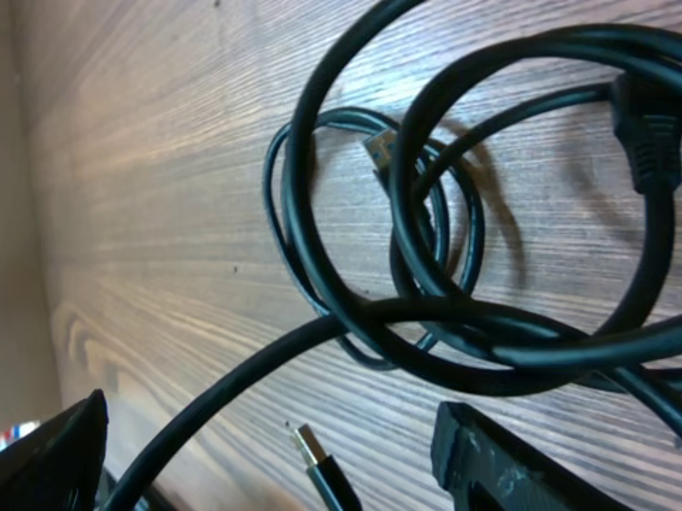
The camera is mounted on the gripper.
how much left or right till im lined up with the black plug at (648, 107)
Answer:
That's 10.0 cm to the right.
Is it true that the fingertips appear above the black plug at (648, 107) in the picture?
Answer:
No.
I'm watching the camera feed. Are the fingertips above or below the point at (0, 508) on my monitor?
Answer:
The fingertips appear above the point at (0, 508) in the photo.
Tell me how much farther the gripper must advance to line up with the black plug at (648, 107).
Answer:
Roughly 5.7 cm ahead of the tips.
